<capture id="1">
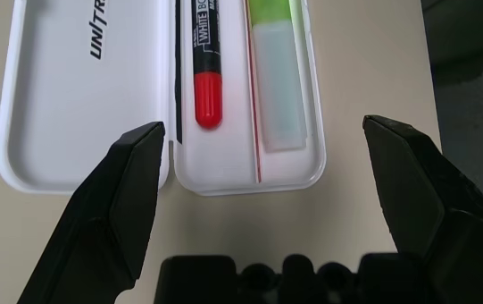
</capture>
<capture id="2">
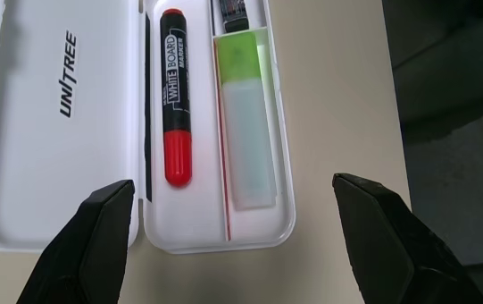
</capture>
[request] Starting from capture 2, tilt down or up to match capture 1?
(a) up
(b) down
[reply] b
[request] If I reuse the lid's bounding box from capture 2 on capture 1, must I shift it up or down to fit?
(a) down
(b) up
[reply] b
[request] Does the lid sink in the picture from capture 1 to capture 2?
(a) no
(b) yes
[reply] b
